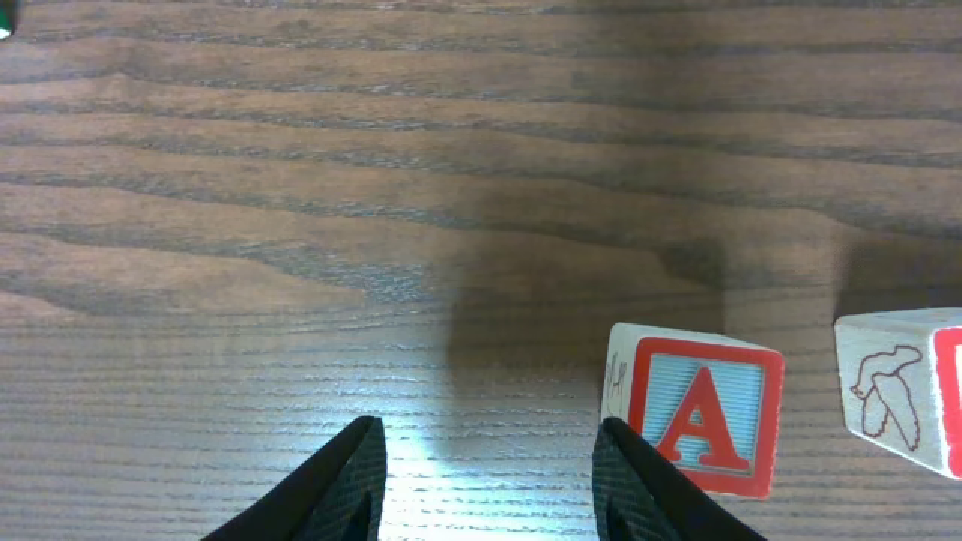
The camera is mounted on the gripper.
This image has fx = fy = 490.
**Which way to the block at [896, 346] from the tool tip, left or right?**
right

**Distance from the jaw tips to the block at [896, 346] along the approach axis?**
~0.6 inches

